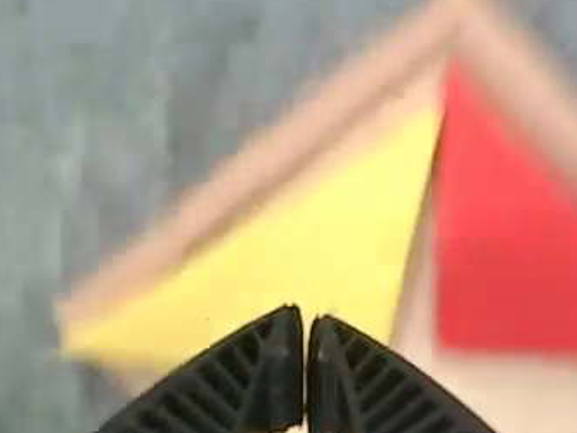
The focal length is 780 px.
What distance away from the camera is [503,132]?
0.180 metres

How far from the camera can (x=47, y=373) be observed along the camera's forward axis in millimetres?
194

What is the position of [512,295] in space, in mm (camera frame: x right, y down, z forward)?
(53, 19, 180)

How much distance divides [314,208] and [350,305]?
0.025 metres

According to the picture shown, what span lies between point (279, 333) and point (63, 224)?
0.305ft

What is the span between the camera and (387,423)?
4.00 inches

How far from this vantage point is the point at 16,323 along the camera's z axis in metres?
0.194

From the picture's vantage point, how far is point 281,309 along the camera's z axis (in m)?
0.126

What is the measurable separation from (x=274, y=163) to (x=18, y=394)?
82 mm

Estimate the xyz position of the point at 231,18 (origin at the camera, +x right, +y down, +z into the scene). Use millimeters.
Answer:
(-14, -48, 189)

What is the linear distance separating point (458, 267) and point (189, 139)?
0.071 metres

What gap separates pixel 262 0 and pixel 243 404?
4.48 inches

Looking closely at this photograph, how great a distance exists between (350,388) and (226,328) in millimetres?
80

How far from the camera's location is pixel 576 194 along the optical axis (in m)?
0.179

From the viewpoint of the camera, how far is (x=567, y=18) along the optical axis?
184 mm

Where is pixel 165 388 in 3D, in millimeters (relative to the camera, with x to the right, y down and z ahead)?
(-16, 22, 104)

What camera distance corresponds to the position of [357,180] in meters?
0.185

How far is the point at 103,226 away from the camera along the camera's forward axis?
7.60 inches
